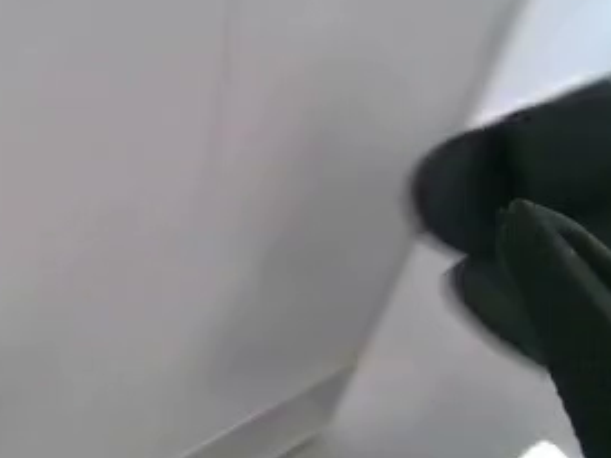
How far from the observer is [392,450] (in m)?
0.84

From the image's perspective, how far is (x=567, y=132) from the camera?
0.39 meters

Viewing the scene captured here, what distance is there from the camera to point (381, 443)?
84.4 cm

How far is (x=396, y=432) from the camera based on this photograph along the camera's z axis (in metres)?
0.86

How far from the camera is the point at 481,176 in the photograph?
1.286 ft

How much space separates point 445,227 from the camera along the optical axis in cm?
38.8
